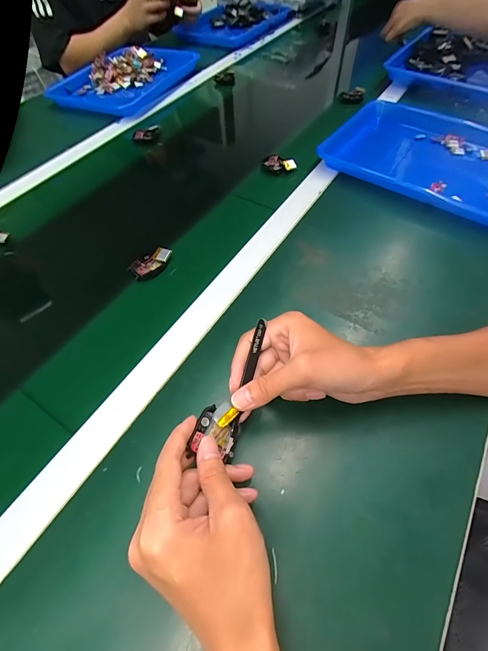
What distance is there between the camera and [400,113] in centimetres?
61.6

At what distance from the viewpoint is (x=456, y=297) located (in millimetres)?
406

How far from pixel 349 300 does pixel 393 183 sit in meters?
0.232

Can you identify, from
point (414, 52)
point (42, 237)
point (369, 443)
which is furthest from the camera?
point (42, 237)

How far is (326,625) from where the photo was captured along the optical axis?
0.236 metres

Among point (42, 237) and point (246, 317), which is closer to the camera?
point (246, 317)

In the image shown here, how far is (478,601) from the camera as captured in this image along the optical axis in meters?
0.302

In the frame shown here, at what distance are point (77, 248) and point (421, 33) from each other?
1.375 meters

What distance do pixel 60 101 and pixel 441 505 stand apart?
38.52 inches

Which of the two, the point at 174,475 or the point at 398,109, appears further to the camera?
the point at 398,109

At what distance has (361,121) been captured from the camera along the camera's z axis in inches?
23.79

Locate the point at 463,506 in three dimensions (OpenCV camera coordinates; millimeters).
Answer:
(185, 153, 271)

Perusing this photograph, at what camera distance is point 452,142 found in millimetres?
575

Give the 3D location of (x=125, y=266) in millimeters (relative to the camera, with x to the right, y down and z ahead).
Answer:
(-569, -284, 1543)

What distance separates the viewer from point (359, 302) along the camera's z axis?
1.303 ft

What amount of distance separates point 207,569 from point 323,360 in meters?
0.160

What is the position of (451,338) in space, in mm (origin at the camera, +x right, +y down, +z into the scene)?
(193, 12, 298)

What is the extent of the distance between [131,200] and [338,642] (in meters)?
1.502

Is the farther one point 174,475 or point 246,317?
point 246,317

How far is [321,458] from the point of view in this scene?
301 mm

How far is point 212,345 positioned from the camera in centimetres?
37.3

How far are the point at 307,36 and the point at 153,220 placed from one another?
902 millimetres

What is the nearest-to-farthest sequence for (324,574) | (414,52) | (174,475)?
(174,475) < (324,574) < (414,52)
